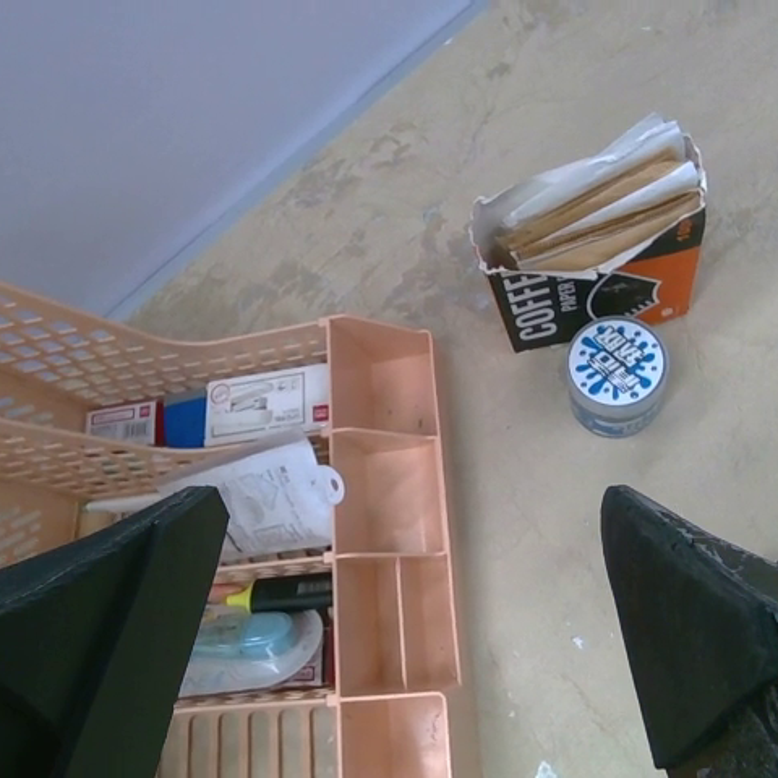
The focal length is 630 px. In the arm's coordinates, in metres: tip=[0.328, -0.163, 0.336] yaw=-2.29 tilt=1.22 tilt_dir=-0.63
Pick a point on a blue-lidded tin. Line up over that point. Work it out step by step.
Blue-lidded tin: at (615, 375)
Going straight down, the gripper lands at: (537, 595)
Gap right in the image ≈ 0.064 m
Gap up in the image ≈ 0.128 m
Image right, in the arm's axes = (cos(yaw), sin(yaw)) = (cos(-2.29), sin(-2.29)) = (-0.659, -0.752)
Image up, in the arm's axes = (-sin(yaw), cos(yaw)) = (0.752, -0.659)
Move = gap right × image right + gap up × image up = 0.064 × (-0.659, -0.752) + 0.128 × (0.752, -0.659) = (0.054, -0.132) m
Target = tip + move = (0.328, -0.163) + (0.054, -0.132) = (0.382, -0.295) m
Distance to move = √(0.054² + (-0.132)²) = 0.143 m
Lined up already (within 0.02 m)? 0.143 ≥ 0.02, so no
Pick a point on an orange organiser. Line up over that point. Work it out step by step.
Orange organiser: at (384, 470)
Going straight down, the gripper lands at: (537, 595)
Gap right in the image ≈ -0.103 m
Gap up in the image ≈ 0.087 m
Image right, in the arm's axes = (cos(yaw), sin(yaw)) = (cos(-2.29), sin(-2.29)) = (-0.659, -0.752)
Image up, in the arm's axes = (-sin(yaw), cos(yaw)) = (0.752, -0.659)
Move = gap right × image right + gap up × image up = -0.103 × (-0.659, -0.752) + 0.087 × (0.752, -0.659) = (0.133, 0.020) m
Target = tip + move = (0.328, -0.163) + (0.133, 0.020) = (0.461, -0.143) m
Distance to move = √(0.133² + 0.020²) = 0.134 m
Lined up already (within 0.02 m)? 0.134 ≥ 0.02, so no
